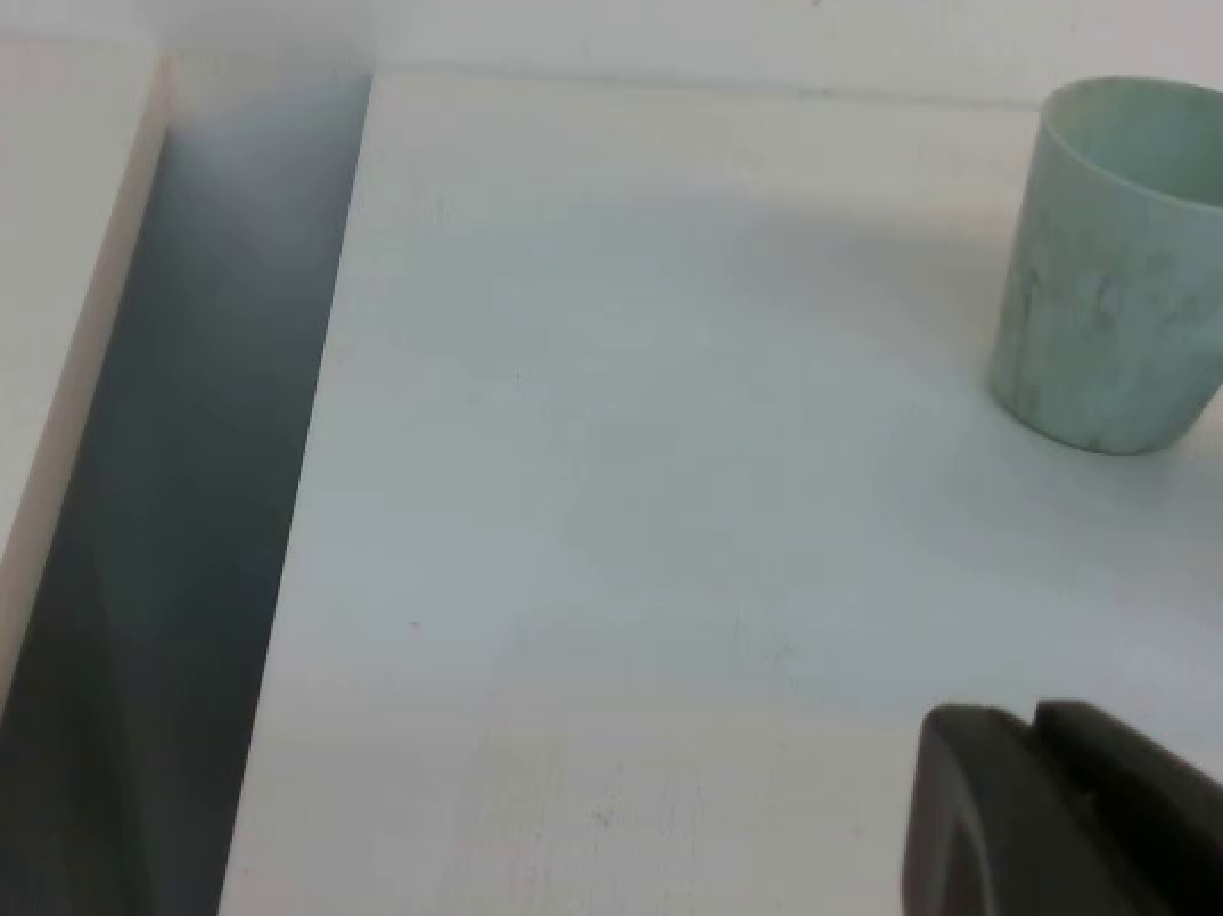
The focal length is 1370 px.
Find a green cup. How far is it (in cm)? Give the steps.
Position in the image: (1110, 347)
Edges: (1106, 78), (1106, 452)
Size in pixels = 452 − 78 = 374 px
True size ≈ 11.0 cm
Depth = focal length × true size / size in pixels = 1370 × 11.0 / 374 = 40.3 cm
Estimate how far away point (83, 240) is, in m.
0.473
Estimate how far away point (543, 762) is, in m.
0.311
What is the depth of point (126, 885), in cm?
83.1
